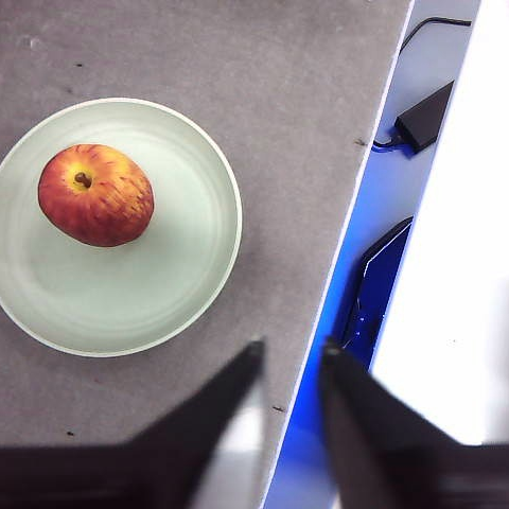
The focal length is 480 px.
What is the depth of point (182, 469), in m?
0.062
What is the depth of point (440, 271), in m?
0.366
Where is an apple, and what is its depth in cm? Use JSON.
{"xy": [95, 195], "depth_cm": 30.6}
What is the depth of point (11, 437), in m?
0.372
